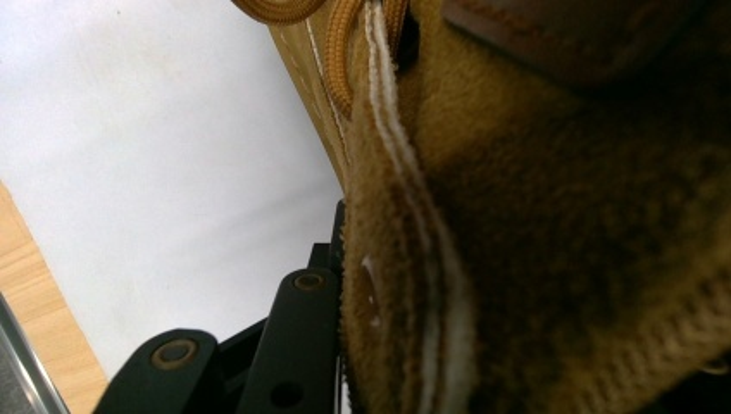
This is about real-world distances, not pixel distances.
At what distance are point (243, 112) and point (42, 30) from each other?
96 mm

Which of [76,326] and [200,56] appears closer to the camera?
[200,56]

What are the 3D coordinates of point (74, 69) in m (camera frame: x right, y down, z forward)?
(-0.132, -0.063, 0.169)

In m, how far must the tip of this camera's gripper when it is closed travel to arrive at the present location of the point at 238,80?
0.109

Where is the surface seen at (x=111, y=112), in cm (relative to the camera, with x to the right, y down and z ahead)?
(-11.8, -4.4, 17.2)

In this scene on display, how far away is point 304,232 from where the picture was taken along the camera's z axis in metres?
0.181

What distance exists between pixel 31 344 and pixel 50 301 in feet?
0.092

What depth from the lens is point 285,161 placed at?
175 millimetres

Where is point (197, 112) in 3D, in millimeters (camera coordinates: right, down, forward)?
(-77, -43, 171)

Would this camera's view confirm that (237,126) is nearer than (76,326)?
Yes

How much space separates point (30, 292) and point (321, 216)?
0.545 ft

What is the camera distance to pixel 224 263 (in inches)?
7.21

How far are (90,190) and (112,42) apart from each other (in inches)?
2.74

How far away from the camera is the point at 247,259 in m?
0.183

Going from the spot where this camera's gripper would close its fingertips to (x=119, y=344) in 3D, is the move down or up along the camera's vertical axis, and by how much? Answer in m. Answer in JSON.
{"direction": "down", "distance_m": 0.062}

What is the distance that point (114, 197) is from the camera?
0.584ft

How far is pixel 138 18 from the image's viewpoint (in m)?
0.165

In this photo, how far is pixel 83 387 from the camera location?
0.203m

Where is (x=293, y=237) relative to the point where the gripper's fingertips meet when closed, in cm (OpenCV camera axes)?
(-4.4, 0.7, 6.8)

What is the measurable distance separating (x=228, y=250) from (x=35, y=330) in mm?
124

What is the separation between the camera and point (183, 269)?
7.23 inches

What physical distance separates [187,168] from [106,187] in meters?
0.041

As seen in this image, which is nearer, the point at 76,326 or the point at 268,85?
the point at 268,85

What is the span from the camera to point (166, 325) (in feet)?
0.615
